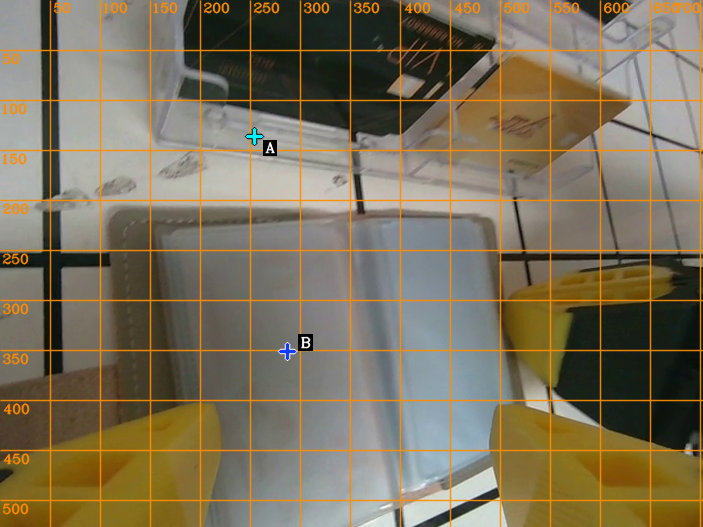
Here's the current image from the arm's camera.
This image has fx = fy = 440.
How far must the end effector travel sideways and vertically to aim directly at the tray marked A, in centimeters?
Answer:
Left 3.4 centimeters, up 4.6 centimeters
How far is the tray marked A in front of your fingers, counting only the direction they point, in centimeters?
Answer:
About 8.2 centimeters
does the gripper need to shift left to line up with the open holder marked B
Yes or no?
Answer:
Yes
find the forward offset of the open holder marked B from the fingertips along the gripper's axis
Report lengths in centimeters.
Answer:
About 3.6 centimeters
